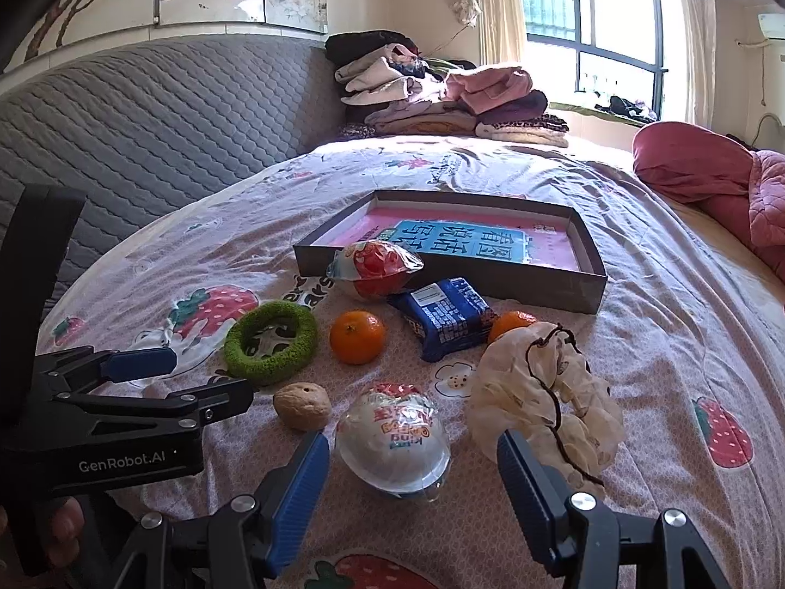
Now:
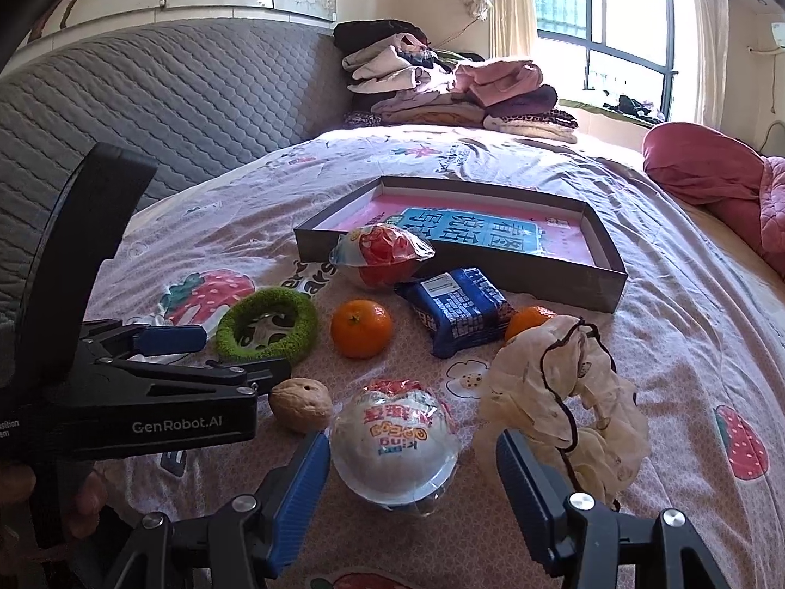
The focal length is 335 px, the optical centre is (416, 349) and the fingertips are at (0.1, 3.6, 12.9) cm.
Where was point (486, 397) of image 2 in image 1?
[475, 391]
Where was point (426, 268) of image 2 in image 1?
[416, 279]
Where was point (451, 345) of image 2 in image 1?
[438, 349]
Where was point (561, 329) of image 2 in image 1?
[541, 332]
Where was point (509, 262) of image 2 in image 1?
[494, 271]
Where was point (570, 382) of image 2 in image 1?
[550, 378]
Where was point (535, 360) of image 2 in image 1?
[521, 353]
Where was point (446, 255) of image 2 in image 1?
[434, 266]
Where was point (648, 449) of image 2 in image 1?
[624, 435]
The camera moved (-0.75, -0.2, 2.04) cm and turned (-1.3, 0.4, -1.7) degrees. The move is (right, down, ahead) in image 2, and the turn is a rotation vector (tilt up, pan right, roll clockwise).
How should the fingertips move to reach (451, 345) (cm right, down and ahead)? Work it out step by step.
In image 1: (438, 349)
Lens distortion: small
With the camera's turn undone = (438, 349) rotated by (1.3, -0.4, 1.7) degrees = (436, 342)
Shift in x = 436 - 451 = -15 px
Pixels from centre = 436 - 416 = 20 px
Depth = (focal length · move right - pixels from centre · move ahead) / shift = (335 · (-0.75) - 20 · 2.04) / (-15) = (-251.25 - 40.8) / (-15) = -292.05 / (-15) = 19.5 cm
Right of the camera = (x - centre x) · depth / focal length = (451 - 416) · 19.5 / 335 = 2.0 cm
Down from the camera = (y - centre y) · depth / focal length = (345 - 349) · 19.5 / 335 = -0.2 cm
From the fingertips = (right, down, depth) - fingertips = (2.0, -0.2, 19.5) - (0.1, 3.6, 12.9) = (1.9, -3.8, 6.6) cm
Between the fingers? no
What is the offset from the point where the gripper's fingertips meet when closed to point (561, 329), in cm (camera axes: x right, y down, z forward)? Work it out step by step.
In image 1: (541, 332)
Lens distortion: too large to triangulate
Depth by eye ≈ 15.8 cm
Right of the camera ≈ 7.4 cm
Down from the camera ≈ -1.0 cm
From the fingertips = (right, down, depth) - fingertips = (7.4, -1.0, 15.8) - (0.1, 3.6, 12.9) = (7.3, -4.6, 2.9) cm
Between the fingers? no
